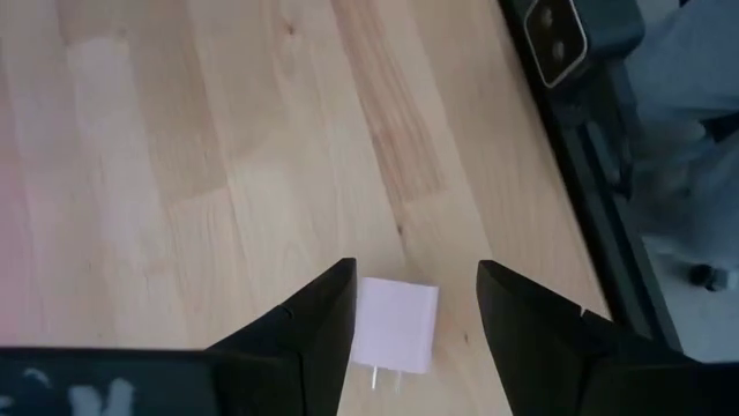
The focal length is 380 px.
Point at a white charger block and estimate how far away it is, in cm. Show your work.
Position in the image: (396, 304)
Edge pixels: (389, 369), (399, 283)
Apparent size = √((399 − 389)² + (369 − 283)²) = 87 px
True size ≈ 4.2 cm
Depth = focal length × true size / apparent size = 380 × 4.2 / 87 = 18.3 cm
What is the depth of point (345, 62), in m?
0.232
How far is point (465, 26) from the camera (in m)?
0.225
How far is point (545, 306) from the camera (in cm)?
7.4
